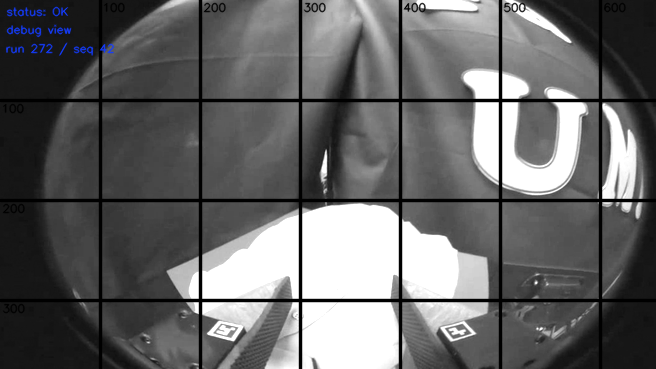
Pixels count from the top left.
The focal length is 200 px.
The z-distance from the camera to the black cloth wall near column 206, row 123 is 24 centimetres.
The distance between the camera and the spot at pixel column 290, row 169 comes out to 37 centimetres.
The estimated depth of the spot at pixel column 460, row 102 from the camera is 34 centimetres.
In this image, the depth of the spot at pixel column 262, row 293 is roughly 11 centimetres.
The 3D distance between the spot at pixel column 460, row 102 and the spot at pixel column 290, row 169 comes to 39 centimetres.
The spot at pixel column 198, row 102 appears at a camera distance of 22 centimetres.
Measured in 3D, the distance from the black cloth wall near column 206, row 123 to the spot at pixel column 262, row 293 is 26 centimetres.
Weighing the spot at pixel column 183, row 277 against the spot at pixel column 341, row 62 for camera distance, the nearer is the spot at pixel column 183, row 277.
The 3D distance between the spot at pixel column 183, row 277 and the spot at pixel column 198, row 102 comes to 27 centimetres.
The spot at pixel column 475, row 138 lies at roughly 34 centimetres from the camera.
